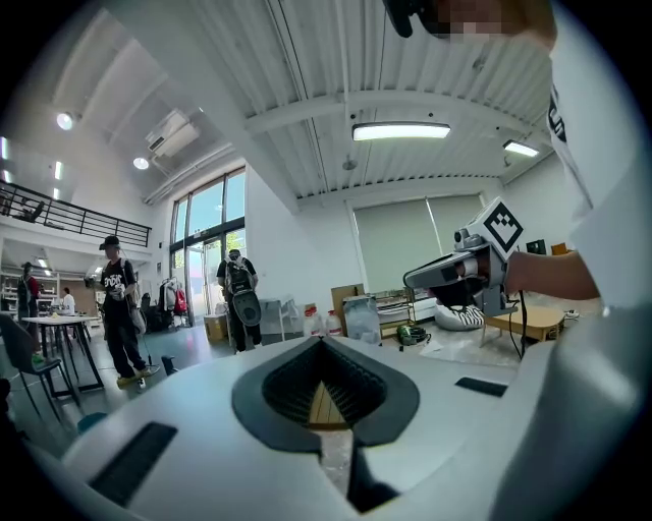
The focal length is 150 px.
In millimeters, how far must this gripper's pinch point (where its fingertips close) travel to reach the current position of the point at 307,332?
2301

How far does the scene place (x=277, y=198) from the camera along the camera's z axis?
10.341 ft

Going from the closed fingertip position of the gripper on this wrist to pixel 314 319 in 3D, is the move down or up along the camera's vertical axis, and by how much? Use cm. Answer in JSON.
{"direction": "down", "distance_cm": 84.1}

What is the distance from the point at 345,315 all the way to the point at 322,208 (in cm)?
209.9

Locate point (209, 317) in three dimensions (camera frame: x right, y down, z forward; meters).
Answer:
(-2.259, 1.135, 2.496)

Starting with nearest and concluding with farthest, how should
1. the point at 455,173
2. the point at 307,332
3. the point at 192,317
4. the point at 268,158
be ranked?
the point at 268,158, the point at 307,332, the point at 455,173, the point at 192,317

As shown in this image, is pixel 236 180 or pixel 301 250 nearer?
pixel 301 250

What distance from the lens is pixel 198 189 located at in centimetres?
395.8

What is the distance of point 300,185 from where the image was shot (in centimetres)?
260.0

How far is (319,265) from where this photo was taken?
2896mm

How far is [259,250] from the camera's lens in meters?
3.067

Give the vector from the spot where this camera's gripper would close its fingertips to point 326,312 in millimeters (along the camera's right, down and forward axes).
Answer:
(29, 934, 2672)

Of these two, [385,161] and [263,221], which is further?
[263,221]

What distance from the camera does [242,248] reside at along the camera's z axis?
11.677ft

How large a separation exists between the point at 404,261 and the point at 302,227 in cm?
216.4

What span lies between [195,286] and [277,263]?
305.7 centimetres

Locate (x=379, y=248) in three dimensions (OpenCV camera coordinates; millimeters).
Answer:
(1082, -229, 2918)

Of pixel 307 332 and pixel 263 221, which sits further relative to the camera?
pixel 263 221

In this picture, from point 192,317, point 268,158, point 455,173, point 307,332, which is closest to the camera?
point 268,158

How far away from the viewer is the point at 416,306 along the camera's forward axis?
249.7 cm

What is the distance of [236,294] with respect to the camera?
1.705 meters

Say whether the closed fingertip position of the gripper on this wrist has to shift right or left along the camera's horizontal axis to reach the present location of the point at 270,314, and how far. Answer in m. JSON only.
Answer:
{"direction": "left", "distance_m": 0.966}

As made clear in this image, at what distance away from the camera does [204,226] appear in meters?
3.764

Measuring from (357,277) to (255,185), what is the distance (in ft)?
10.269

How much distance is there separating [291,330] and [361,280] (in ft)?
5.128

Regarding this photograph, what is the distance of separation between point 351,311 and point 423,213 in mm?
2618

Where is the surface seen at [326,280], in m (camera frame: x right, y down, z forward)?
(0.037, 0.376, 2.852)
